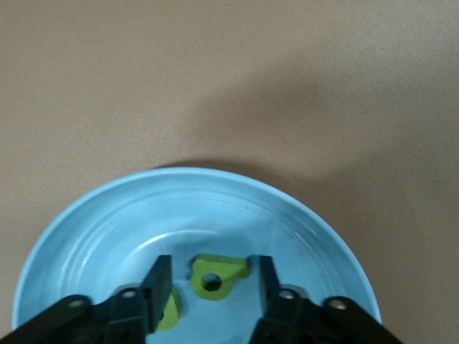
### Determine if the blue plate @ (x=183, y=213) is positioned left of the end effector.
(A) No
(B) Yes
(B)

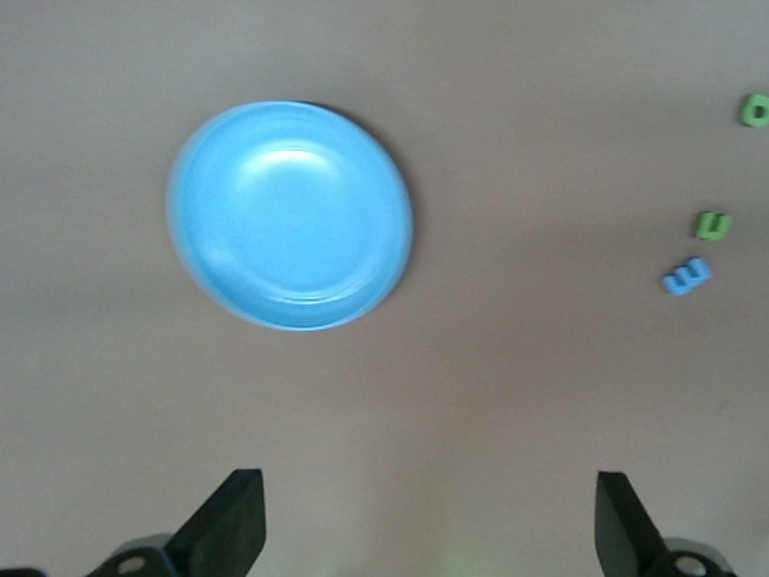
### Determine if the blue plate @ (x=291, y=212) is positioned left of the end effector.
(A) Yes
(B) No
(A)

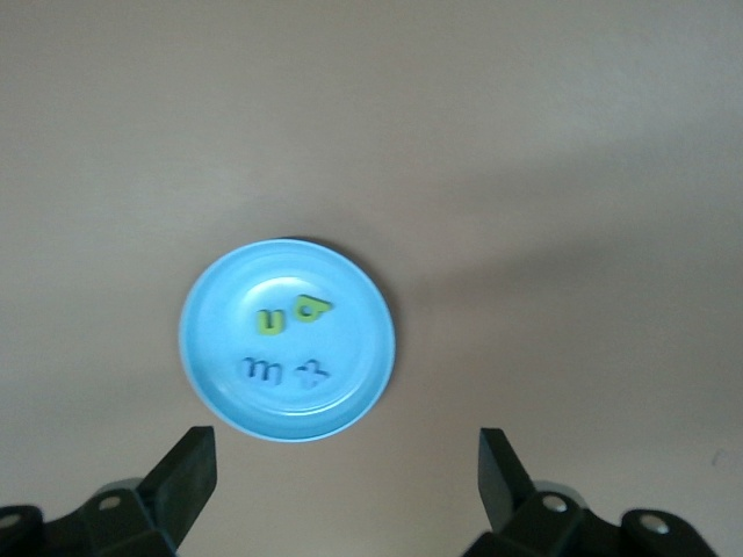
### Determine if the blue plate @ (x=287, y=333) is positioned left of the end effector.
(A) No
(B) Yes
(B)

